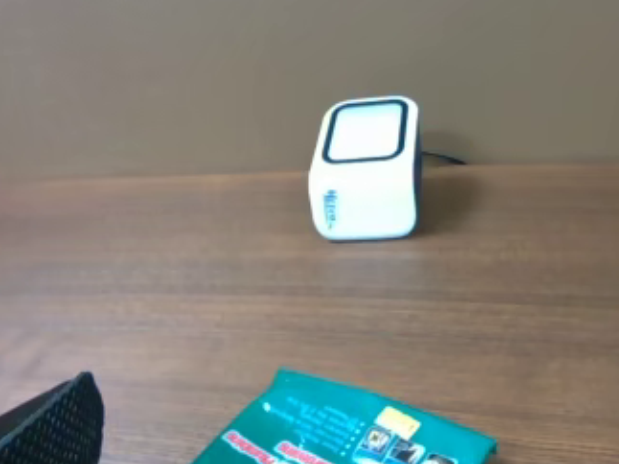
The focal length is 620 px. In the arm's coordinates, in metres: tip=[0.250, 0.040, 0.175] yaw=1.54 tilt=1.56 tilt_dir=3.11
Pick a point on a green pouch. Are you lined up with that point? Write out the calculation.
Green pouch: pixel (334, 461)
Where the gripper would land if lowered vertically: below the image
Error right in the image ≈ -0.056 m
Error up in the image ≈ 0.144 m
Image right, in the arm's axes = (cos(yaw), sin(yaw)) = (cos(1.54), sin(1.54)) = (0.031, 1.000)
Image up, in the arm's axes = (-sin(yaw), cos(yaw)) = (-1.000, 0.031)
Move = error right × image right + error up × image up = -0.056 × (0.031, 1.000) + 0.144 × (-1.000, 0.031) = (-0.146, -0.052) m
New position = tip + move = (0.250, 0.040) + (-0.146, -0.052) = (0.104, -0.012) m
Length of the move = √((-0.146)² + (-0.052)²) = 0.155 m
Lined up (within 0.02 m)? 0.155 ≥ 0.02, so no
